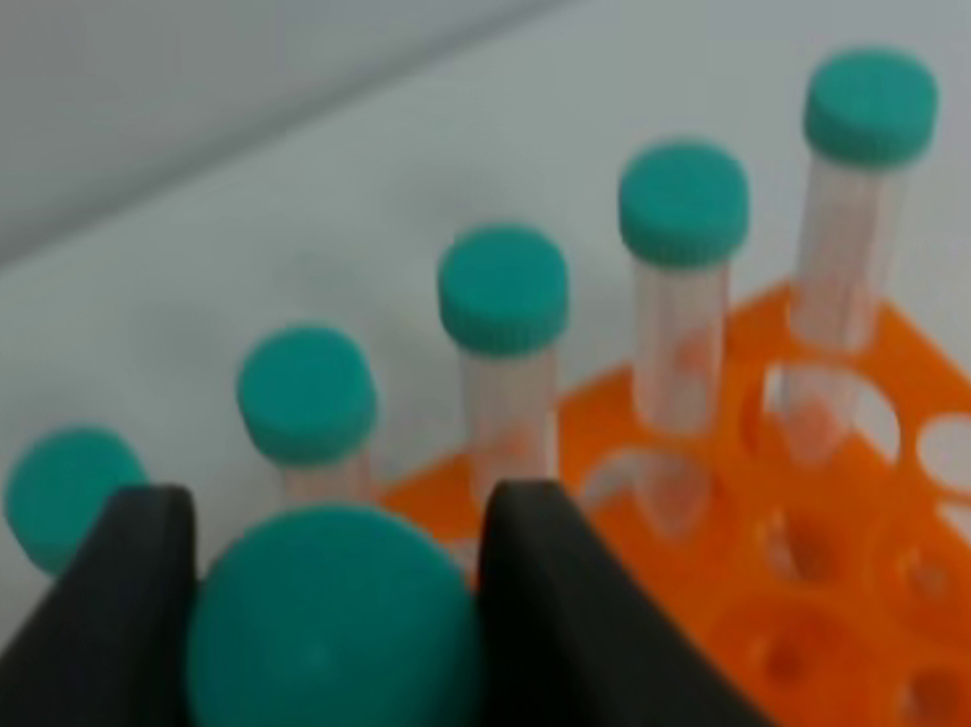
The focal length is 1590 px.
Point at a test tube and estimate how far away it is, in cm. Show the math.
Position in the image: (305, 392)
Edges: (242, 415), (376, 415)
Size in pixels = 376 − 242 = 134 px
Physical size ≈ 1.9 cm
Distance = focal length × physical size / size in pixels = 1590 × 1.9 / 134 = 22.5 cm
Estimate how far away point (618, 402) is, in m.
0.296
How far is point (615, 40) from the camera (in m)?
0.452
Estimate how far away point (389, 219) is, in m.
0.415
